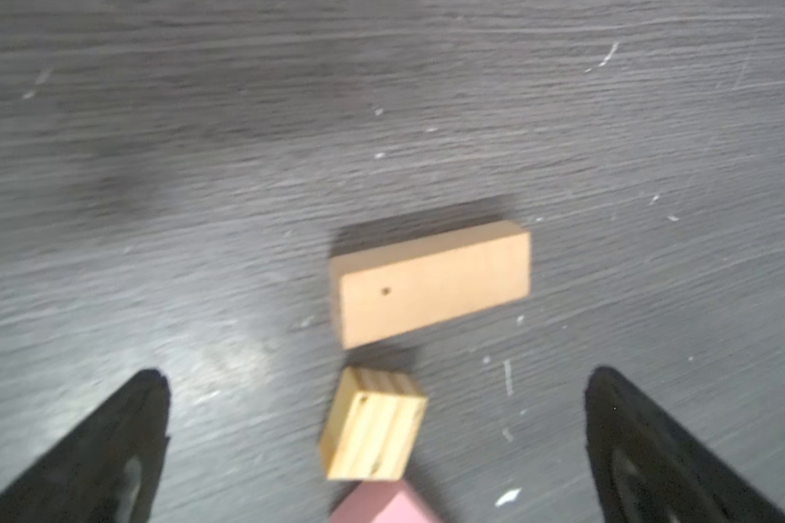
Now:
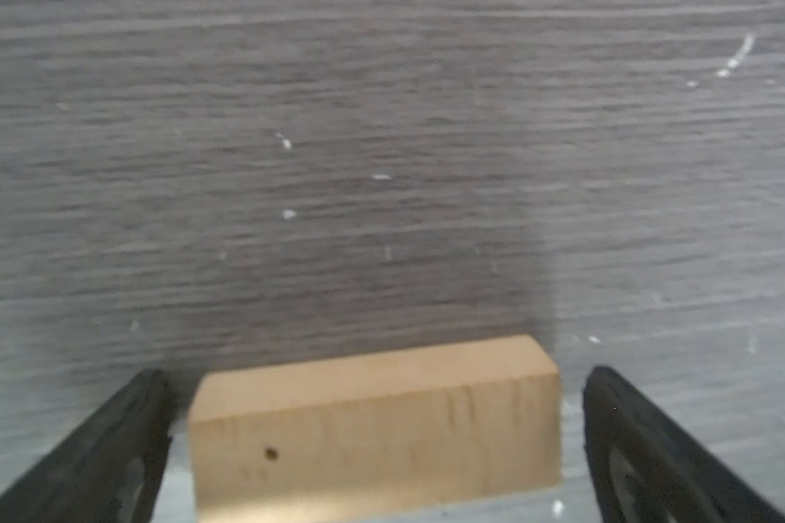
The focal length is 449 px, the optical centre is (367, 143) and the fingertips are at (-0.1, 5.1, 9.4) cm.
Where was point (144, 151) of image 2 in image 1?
[295, 120]
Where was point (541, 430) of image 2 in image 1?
[522, 264]
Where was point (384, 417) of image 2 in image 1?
[443, 266]
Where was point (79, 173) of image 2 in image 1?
[254, 136]
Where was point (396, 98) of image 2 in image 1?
[439, 82]
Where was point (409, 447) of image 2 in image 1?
[457, 282]
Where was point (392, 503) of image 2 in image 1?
[445, 314]
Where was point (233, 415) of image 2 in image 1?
[365, 272]
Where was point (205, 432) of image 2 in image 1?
[350, 283]
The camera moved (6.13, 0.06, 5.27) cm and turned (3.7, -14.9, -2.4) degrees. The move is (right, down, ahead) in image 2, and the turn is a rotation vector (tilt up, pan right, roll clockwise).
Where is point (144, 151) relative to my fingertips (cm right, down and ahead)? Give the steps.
In image 1: (295, 120)
Lens distortion: small
Without the rotation = (295, 120) rotated by (-3.7, 14.9, 2.4) degrees = (413, 149)
Parallax in x = 413 - 144 = 269 px
Pixels from centre = 413 - 367 = 46 px
Depth = (focal length × move right - pixels from centre × move ahead) / parallax = (449 × 6.13 - 46 × 5.27) / 269 = (2752.37 - 242.42) / 269 = 2509.95 / 269 = 9.3 cm
Right of the camera = (x - centre x) × depth / focal length = (144 - 367) × 9.3 / 449 = -4.6 cm
Down from the camera = (y - centre y) × depth / focal length = (151 - 143) × 9.3 / 449 = 0.2 cm
From the fingertips = (right, down, depth) - fingertips = (-4.6, 0.2, 9.3) - (-0.1, 5.1, 9.4) = (-4.5, -4.9, -0.1) cm
Between the fingers? no
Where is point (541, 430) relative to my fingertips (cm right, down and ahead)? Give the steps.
In image 1: (522, 264)
Lens distortion: small
Without the rotation = (522, 264) rotated by (-3.7, 14.9, 2.4) degrees = (668, 325)
Parallax in x = 668 - 541 = 127 px
Pixels from centre = 668 - 367 = 301 px
Depth = (focal length × move right - pixels from centre × move ahead) / parallax = (449 × 6.13 - 301 × 5.27) / 127 = (2752.37 - 1586.27) / 127 = 1166.1 / 127 = 9.2 cm
Right of the camera ≈ 3.5 cm
Down from the camera ≈ 5.5 cm
From the fingertips = (right, down, depth) - fingertips = (3.5, 5.5, 9.2) - (-0.1, 5.1, 9.4) = (3.6, 0.4, -0.2) cm
Between the fingers? maybe
